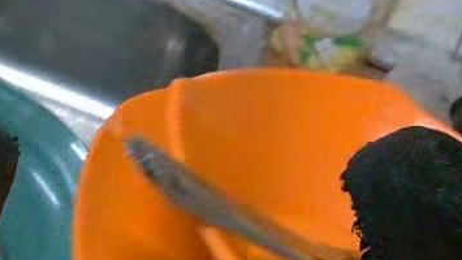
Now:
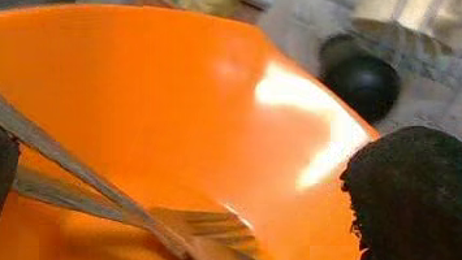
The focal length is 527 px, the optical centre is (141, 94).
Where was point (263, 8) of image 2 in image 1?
[387, 69]
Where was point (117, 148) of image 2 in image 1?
[279, 190]
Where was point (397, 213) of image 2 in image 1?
on the gripper
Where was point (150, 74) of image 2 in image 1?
[306, 128]
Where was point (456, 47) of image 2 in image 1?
out of view
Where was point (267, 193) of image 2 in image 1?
hidden
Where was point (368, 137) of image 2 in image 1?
out of view
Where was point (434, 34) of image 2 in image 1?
out of view
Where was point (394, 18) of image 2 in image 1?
out of view
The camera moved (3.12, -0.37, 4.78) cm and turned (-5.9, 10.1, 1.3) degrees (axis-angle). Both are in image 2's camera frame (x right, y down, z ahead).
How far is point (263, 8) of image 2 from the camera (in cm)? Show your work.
Match in image 1: (387, 69)
Lens distortion: small
Corrected for the turn = (387, 69) rotated by (5.9, -10.1, -1.3) degrees = (282, 13)
Shift in x = 282 - 263 = 19 px
Pixels from centre = 282 - 141 = 141 px
Depth = (focal length * move right - pixels from centre * move ahead) / shift = (527 * 3.12 - 141 * 4.78) / 19 = (1644.24 - 673.98) / 19 = 970.26 / 19 = 51.1 cm
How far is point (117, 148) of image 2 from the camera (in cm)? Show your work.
Match in image 1: (279, 190)
Lens distortion: small
Corrected for the turn = (279, 190) rotated by (5.9, -10.1, -1.3) degrees = (183, 131)
Shift in x = 183 - 117 = 66 px
Pixels from centre = 183 - 141 = 42 px
Depth = (focal length * move right - pixels from centre * move ahead) / shift = (527 * 3.12 - 42 * 4.78) / 66 = (1644.24 - 200.76) / 66 = 1443.48 / 66 = 21.9 cm
